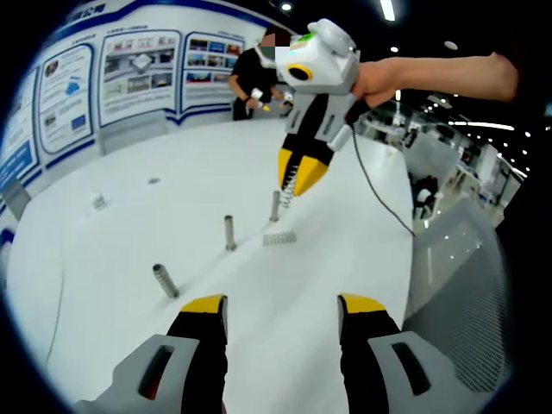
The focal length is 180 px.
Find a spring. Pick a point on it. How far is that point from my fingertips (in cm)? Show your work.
Where the fingertips would meet: at (284, 296), depth ≈ 11.6 cm
Spring: at (286, 237), depth ≈ 28.9 cm
Ahead = object depth - fingertip depth = 28.9 - 11.6 = 17.3 cm
Right of the fingertips ≈ 0.8 cm
Down from the fingertips ≈ -1.7 cm
Straight-line distance = √(ahead² + right² + down²) = √(17.3² + 0.8² + (-1.7)²) = 17.4 cm
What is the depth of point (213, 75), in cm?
179.0
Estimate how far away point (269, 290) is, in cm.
21.7
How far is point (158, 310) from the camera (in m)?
0.162
